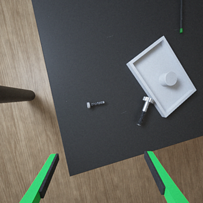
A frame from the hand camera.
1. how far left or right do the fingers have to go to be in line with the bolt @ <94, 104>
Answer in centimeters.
left by 1.4 cm
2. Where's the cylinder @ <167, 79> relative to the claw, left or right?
right
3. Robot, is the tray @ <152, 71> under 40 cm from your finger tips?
yes
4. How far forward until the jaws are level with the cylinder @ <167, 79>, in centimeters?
24.3 cm
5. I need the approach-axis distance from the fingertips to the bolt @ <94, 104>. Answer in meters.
0.209 m
